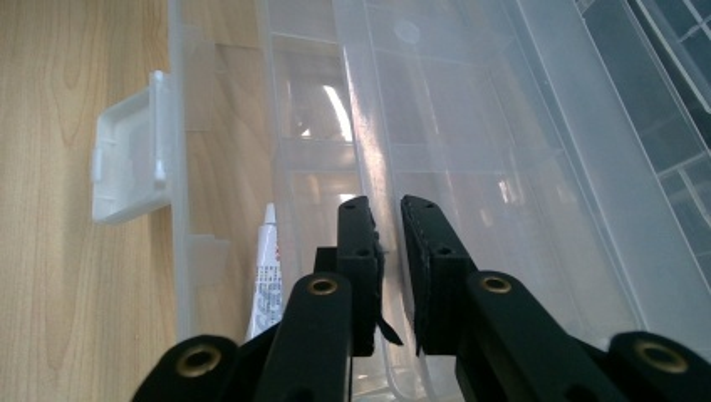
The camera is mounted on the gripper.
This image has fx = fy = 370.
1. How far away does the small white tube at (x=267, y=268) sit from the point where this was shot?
About 9.5 in.
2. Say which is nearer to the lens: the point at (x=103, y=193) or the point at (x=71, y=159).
The point at (x=103, y=193).
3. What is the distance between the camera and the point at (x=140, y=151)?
About 7.4 in.
